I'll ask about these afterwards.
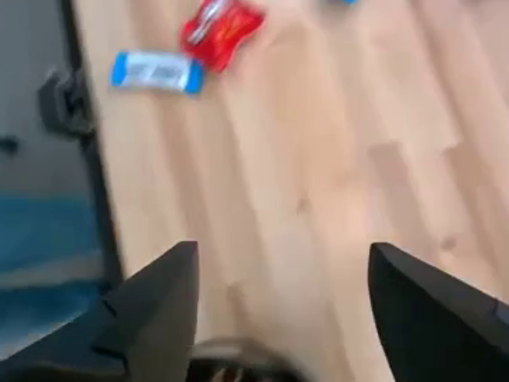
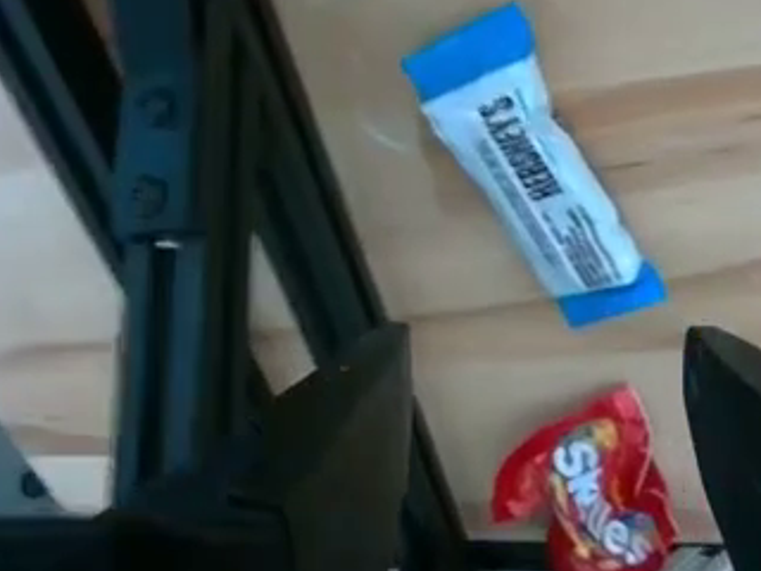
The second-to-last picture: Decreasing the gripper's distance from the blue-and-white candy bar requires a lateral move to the left.
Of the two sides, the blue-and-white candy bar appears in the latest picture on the right.
